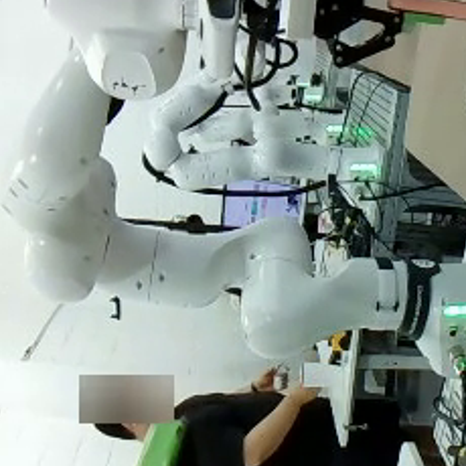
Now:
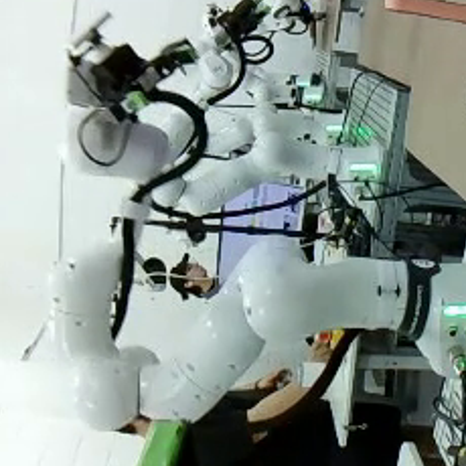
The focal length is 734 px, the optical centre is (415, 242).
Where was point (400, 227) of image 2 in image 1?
[400, 228]
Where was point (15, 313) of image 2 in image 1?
[15, 313]
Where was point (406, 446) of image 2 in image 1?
[406, 446]
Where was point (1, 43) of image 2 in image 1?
[1, 43]
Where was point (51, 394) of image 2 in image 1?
[52, 394]
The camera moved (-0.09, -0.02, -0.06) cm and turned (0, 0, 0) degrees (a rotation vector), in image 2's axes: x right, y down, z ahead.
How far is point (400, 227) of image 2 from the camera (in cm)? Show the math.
Match in image 1: (400, 228)
Lens distortion: small
With the camera's turn undone = (400, 228) rotated by (0, 0, 0) degrees = (400, 228)
Parallax in y = 228 − 227 = 1 px, too small to triangulate
Depth ≈ 215.0 cm
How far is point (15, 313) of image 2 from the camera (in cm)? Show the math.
Match in image 1: (15, 313)
Lens distortion: too large to triangulate
Depth ≈ 428.4 cm
